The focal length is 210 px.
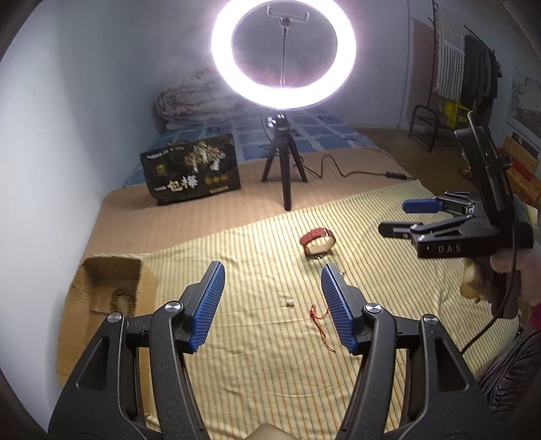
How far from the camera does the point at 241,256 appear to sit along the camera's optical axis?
369mm

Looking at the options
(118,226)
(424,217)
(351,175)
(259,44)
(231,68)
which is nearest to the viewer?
(259,44)

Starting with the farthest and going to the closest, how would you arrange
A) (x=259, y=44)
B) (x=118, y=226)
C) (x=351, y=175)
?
(x=351, y=175) > (x=118, y=226) > (x=259, y=44)

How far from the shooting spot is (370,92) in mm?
1530

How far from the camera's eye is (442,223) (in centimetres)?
13.6

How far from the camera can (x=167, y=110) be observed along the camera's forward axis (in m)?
0.919

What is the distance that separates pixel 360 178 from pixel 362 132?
1.464m

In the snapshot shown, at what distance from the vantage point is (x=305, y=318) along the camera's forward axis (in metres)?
0.276

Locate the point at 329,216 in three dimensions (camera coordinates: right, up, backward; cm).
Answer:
(12.4, -0.7, -43.2)

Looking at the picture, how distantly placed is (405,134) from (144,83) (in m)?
2.268

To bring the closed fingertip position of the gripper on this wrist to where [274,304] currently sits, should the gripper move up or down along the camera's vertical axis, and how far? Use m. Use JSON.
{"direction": "down", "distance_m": 0.103}

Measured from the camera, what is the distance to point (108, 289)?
0.289m

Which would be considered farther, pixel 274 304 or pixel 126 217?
pixel 126 217

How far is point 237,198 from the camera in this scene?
0.497m

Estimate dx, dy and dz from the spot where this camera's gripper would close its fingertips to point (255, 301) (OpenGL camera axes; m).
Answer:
(-0.024, -0.100, -0.170)

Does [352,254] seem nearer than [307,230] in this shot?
Yes

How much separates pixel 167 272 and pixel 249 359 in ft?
0.706

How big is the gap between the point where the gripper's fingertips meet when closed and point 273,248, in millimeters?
247

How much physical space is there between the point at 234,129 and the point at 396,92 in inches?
68.83

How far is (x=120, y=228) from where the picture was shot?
428mm

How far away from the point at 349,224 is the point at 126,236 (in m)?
0.508

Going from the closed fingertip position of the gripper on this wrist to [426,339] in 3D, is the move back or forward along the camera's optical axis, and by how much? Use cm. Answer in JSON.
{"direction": "back", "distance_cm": 8.2}

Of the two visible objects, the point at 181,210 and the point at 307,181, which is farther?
the point at 307,181

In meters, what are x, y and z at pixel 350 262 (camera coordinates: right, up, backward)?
(0.140, -0.086, -0.342)

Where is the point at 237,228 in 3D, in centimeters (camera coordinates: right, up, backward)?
(-6.7, -3.1, -41.7)

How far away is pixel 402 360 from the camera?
7.83 inches

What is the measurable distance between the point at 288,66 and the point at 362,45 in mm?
1637
